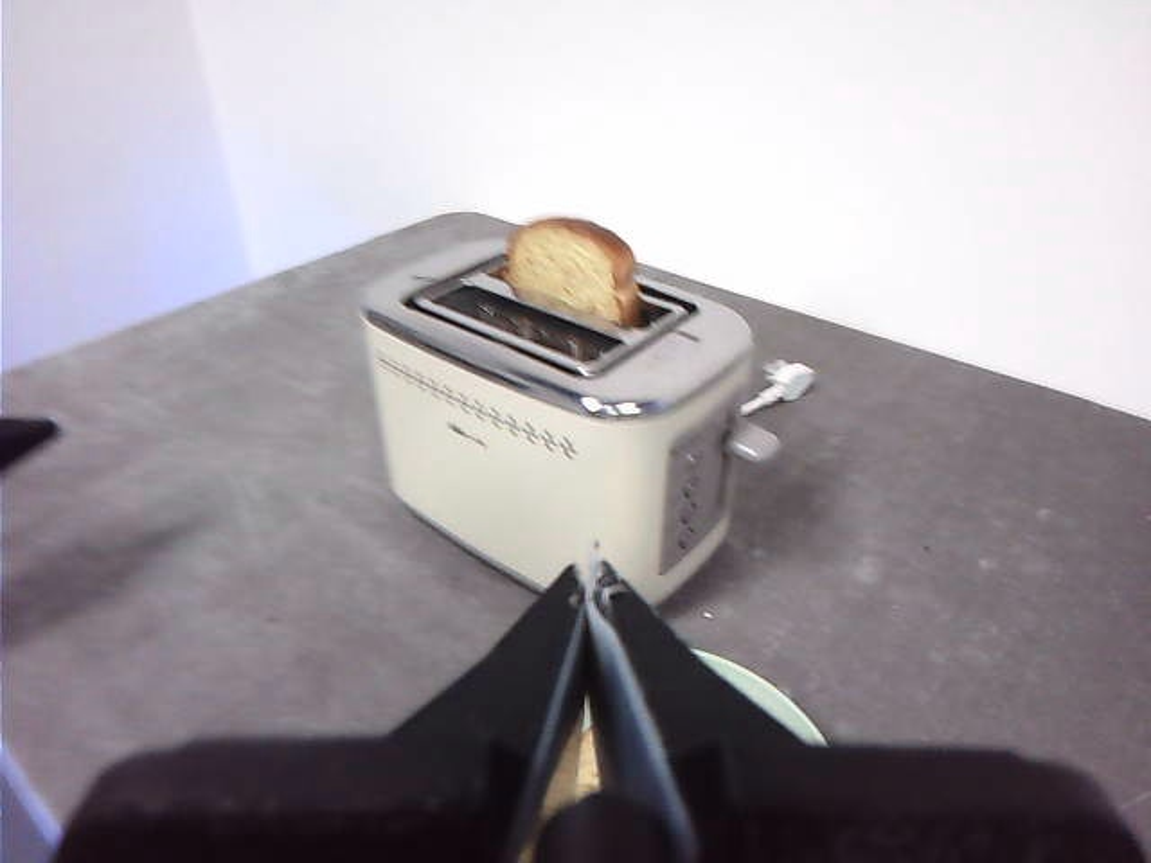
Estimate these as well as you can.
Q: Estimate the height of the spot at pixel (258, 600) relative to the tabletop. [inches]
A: Approximately 0.0 inches
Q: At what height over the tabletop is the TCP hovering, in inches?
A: Approximately 12.3 inches
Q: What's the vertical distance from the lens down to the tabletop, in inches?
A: Approximately 16.2 inches
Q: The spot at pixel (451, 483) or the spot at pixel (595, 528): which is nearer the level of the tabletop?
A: The spot at pixel (451, 483)
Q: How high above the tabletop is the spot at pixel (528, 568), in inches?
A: Approximately 1.3 inches
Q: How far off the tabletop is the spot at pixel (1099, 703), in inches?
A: Approximately 0.0 inches
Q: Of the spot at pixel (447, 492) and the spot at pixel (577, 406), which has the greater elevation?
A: The spot at pixel (577, 406)
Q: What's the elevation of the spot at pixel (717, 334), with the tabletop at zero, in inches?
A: Approximately 7.1 inches
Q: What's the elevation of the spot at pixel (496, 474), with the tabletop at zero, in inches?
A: Approximately 4.0 inches
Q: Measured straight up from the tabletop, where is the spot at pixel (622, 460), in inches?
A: Approximately 5.7 inches
